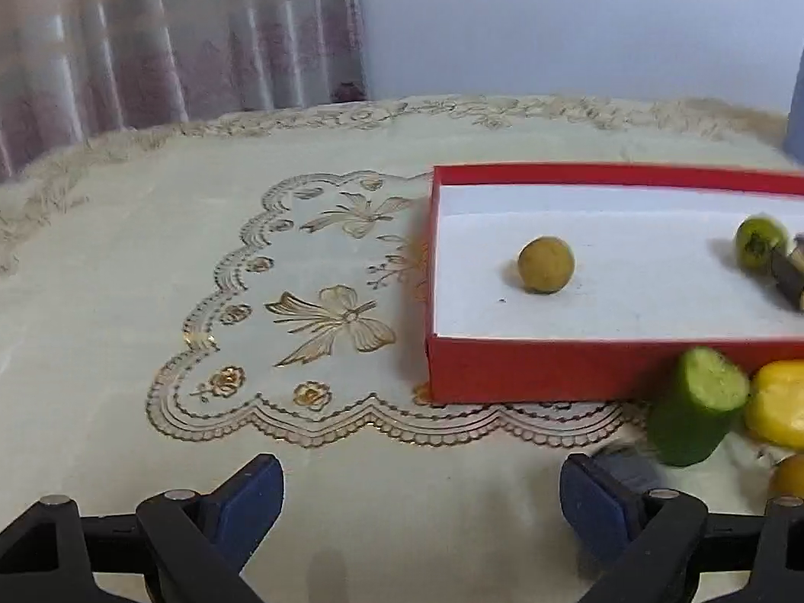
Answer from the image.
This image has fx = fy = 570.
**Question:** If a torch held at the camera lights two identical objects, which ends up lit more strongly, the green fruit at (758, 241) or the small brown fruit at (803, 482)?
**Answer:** The small brown fruit.

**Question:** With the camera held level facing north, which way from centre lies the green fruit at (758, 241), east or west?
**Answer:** East.

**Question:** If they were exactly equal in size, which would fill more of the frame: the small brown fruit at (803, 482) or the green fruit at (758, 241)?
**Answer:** The small brown fruit.

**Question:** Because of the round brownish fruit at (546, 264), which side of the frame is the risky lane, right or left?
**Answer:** Right.

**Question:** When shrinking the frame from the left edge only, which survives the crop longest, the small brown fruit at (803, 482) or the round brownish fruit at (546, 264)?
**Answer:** The small brown fruit.

